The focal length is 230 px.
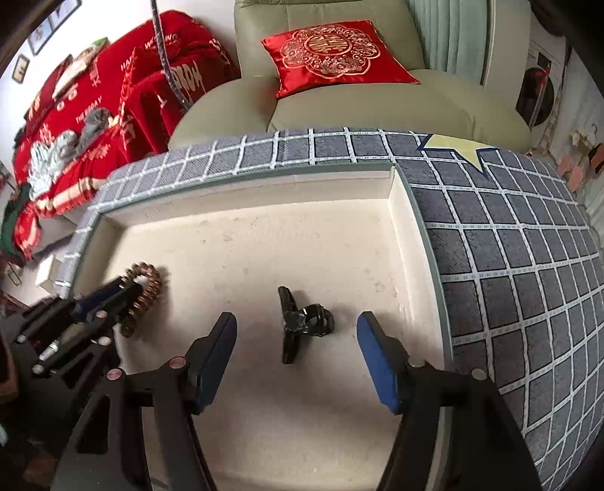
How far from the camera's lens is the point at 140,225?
0.200 meters

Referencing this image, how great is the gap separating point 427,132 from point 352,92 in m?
0.213

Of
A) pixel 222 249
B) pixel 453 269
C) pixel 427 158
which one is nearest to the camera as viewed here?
pixel 453 269

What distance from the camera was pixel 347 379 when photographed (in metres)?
0.114

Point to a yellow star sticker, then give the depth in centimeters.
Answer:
(457, 149), 19.3 centimeters

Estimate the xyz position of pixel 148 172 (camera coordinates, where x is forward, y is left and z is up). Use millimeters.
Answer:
(258, 203, 119)

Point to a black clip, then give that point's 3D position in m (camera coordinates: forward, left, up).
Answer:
[291,340], at (0.119, 0.002, -0.044)

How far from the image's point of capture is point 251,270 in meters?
0.155

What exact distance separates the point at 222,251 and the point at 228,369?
8.4 centimetres

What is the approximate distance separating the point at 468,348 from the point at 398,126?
1.400 ft

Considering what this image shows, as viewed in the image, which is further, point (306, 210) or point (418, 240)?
point (306, 210)

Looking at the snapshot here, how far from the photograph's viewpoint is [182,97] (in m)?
0.529

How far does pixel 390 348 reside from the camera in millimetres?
82

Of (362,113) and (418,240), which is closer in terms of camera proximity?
(418,240)

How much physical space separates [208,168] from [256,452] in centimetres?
26.2

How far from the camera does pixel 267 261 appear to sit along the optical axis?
0.156 m

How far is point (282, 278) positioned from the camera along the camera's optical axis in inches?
5.86

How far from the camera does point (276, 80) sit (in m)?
0.665

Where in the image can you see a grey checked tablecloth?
(510, 246)

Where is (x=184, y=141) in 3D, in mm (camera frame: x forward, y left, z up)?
(416, 241, 252)
